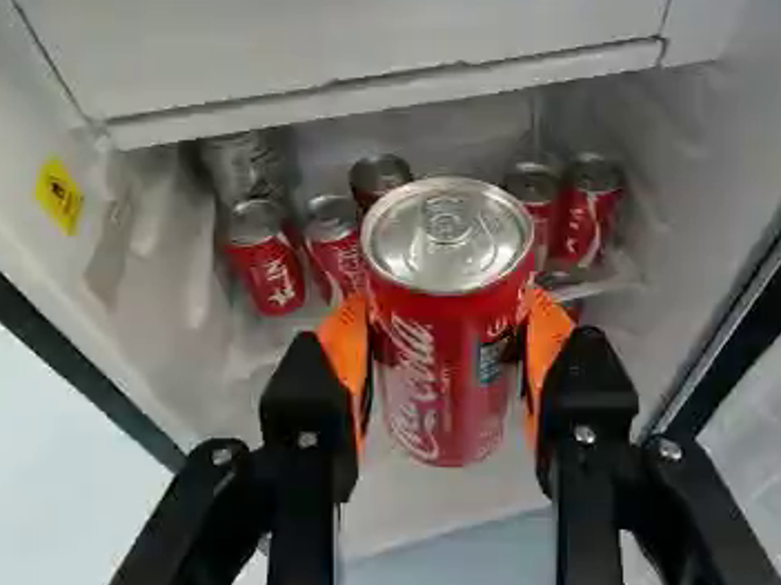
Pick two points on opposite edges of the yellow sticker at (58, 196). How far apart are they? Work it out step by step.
Physical size ≈ 3.3 cm
Edges: (40, 169), (79, 226)
Apparent size = √((79 - 40)² + (226 - 169)²) = 69 px
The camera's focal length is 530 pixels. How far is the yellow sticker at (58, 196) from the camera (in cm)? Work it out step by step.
Distance = focal length · physical size / apparent size = 530 · 3.3 / 69 = 25.3 cm
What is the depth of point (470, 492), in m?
0.70
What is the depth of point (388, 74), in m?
0.32
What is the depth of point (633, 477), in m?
0.12
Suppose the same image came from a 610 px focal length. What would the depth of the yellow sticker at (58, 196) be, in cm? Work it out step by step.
Distance = focal length · physical size / apparent size = 610 · 3.3 / 69 = 29.2 cm
